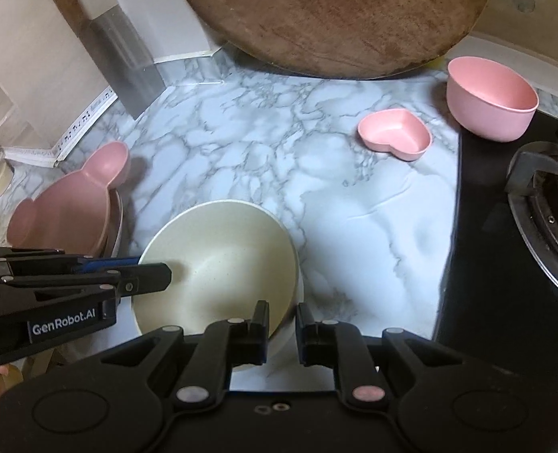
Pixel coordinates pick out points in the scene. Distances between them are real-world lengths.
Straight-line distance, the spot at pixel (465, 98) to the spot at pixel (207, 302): 30.0 centimeters.
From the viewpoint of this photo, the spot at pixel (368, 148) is 30.0 centimeters away.
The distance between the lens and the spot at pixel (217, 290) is 19.3 centimeters.
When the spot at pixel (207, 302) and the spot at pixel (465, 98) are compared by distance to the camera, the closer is the spot at pixel (207, 302).
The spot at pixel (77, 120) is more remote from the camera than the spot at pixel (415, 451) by 33.1 centimeters.
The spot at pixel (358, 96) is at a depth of 35.0 centimeters.
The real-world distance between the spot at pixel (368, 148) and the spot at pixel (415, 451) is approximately 29.8 centimeters.
